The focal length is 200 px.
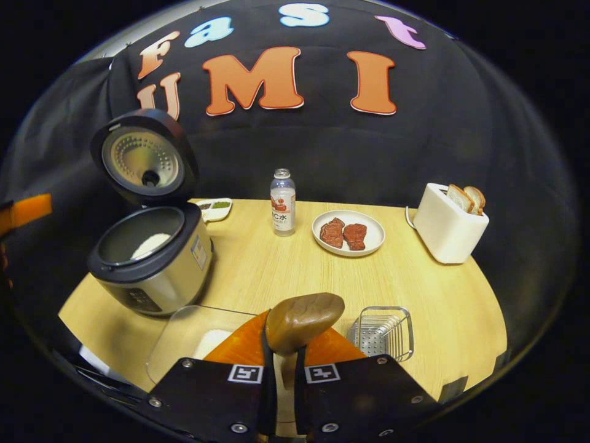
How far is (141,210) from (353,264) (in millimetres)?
501

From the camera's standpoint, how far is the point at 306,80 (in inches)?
18.77

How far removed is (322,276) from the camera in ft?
1.30

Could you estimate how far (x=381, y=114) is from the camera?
0.51 meters

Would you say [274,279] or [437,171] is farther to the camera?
[437,171]

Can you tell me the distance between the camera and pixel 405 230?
0.54m

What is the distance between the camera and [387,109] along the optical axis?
0.50 meters

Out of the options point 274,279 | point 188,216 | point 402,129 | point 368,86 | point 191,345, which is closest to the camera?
point 191,345

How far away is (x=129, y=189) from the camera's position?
30.5 cm

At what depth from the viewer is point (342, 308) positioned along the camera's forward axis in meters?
0.09

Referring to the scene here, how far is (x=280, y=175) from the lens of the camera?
18.01 inches

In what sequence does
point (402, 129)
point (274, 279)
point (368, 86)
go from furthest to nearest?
point (402, 129)
point (368, 86)
point (274, 279)

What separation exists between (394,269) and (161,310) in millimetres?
475

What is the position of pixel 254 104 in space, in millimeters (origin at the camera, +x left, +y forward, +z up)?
(129, 546, 446)

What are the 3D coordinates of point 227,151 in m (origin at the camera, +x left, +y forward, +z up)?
(0.246, 0.662, 0.297)

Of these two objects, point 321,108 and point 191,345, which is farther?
point 321,108

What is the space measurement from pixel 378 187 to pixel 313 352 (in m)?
0.70

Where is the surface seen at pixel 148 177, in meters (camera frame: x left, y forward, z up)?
(0.290, 0.305, 0.103)

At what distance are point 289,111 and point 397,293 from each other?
2.136ft

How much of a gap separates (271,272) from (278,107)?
1.859ft

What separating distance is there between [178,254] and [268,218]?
392 mm

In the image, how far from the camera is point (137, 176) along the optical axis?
0.29 metres

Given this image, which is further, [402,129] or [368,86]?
[402,129]
